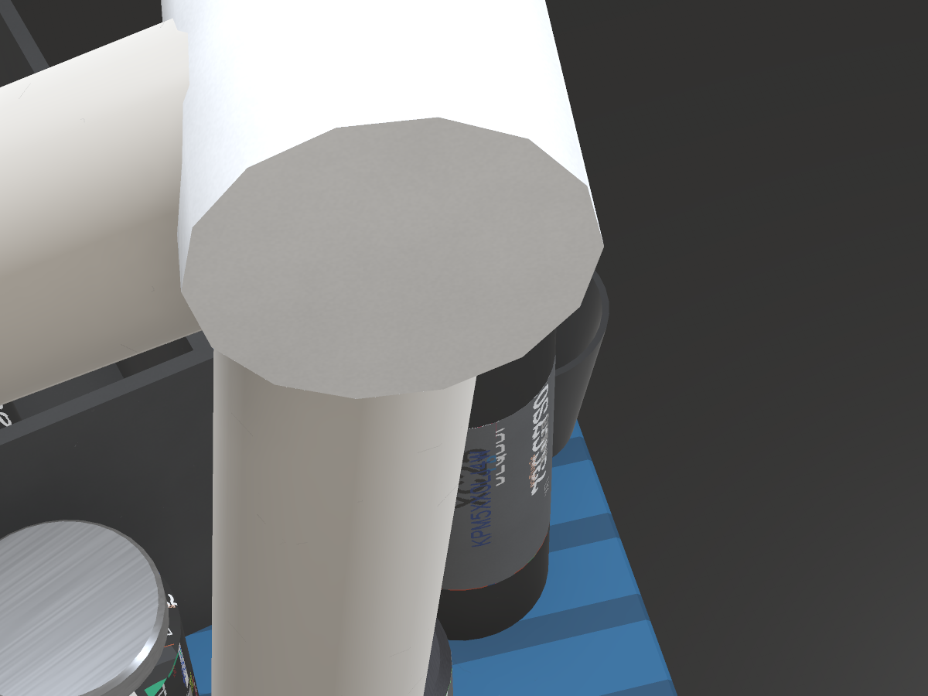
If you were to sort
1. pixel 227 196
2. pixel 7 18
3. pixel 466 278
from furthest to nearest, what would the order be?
1. pixel 7 18
2. pixel 466 278
3. pixel 227 196

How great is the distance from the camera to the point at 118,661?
69.1 centimetres

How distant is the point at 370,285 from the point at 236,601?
0.14 metres

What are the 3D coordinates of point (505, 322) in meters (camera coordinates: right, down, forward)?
(0.007, -0.004, 0.346)

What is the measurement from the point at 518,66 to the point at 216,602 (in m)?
0.19

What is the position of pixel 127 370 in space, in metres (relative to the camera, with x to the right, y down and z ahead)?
(-0.151, 0.010, 0.922)

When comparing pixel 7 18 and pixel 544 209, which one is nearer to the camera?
pixel 544 209

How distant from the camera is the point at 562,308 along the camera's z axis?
34.5 centimetres

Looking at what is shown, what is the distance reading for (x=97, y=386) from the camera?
37.00 inches

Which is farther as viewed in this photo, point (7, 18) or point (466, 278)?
point (7, 18)

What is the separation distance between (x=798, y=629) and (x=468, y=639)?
45.04 inches

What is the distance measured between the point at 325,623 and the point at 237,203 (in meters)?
0.15

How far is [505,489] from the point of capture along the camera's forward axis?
30.65 inches

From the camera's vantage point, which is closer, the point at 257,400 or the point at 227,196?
the point at 227,196

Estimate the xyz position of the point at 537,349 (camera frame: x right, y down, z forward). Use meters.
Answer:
(0.026, 0.000, 0.727)

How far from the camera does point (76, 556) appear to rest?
71.7 cm

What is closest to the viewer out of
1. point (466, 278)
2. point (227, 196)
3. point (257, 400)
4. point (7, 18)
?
point (227, 196)

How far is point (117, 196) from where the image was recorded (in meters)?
0.34

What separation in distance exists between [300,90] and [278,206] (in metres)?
0.02

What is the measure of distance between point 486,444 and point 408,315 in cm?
41.2

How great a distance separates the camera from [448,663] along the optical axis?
0.73 meters

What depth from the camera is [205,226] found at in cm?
31.7

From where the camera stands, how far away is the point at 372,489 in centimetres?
39.9
